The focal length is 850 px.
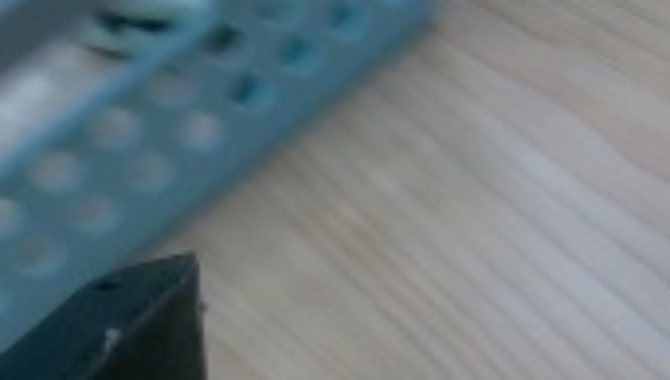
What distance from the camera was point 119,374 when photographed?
78 mm

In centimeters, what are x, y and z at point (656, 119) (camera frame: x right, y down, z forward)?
(7.6, -1.7, 19.7)

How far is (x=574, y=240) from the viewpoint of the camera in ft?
0.60

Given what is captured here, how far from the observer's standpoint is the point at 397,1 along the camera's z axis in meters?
0.22

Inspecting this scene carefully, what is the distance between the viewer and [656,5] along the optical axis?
220 mm

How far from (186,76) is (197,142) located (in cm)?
1.8

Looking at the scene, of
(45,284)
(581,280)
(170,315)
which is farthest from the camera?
(45,284)

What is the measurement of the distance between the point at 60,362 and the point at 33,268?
128mm

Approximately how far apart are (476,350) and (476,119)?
6.4 cm

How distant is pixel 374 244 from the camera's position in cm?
19.7

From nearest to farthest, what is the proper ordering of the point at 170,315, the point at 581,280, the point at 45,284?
the point at 170,315, the point at 581,280, the point at 45,284

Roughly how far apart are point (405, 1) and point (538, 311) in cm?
9.3

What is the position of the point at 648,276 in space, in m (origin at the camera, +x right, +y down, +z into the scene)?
(0.066, 0.018, 0.172)

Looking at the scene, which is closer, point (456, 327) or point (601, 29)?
point (456, 327)

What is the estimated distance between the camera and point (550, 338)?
170mm

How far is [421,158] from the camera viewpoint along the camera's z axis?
20.9 cm

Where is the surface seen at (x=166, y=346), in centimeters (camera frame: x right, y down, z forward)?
(-1.7, 1.6, 8.8)

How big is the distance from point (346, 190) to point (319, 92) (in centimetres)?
2.8

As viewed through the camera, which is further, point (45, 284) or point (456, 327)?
point (45, 284)

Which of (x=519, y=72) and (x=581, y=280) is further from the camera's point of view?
(x=519, y=72)

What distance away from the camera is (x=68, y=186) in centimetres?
19.0

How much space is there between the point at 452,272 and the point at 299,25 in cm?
6.8

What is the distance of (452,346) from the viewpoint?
17.5 cm
